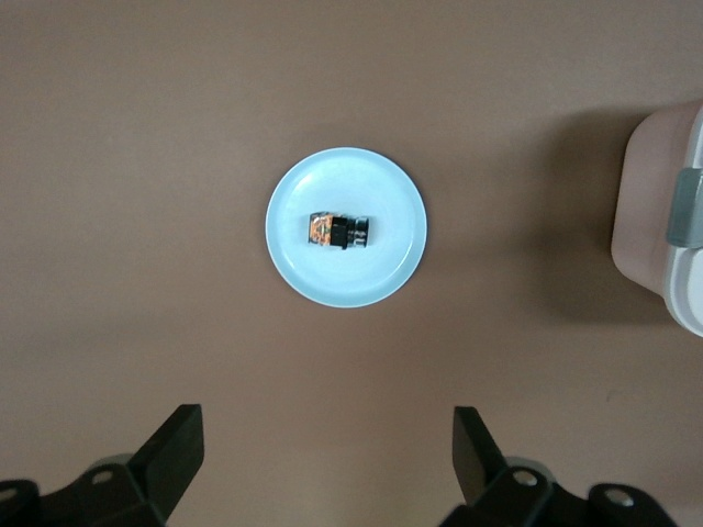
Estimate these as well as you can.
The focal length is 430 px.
> Which is more close to camera, the white box seen at x=671, y=221 or the orange switch seen at x=338, y=231?
white box
> What would you say the width of the light blue plate seen at x=363, y=281 is in inches?
7.4
> please estimate depth for the light blue plate seen at x=363, y=281
Answer in inches.
20.4
